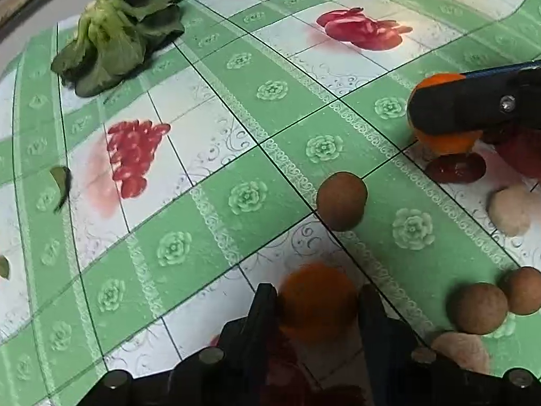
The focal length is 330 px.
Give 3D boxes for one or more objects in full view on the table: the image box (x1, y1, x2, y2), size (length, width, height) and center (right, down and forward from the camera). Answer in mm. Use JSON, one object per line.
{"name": "round brown fruit", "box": [449, 283, 509, 335], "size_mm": [21, 18, 19], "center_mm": [80, 44, 106]}
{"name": "round brown fruit", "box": [316, 172, 368, 231], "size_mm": [20, 19, 23], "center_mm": [32, 1, 144]}

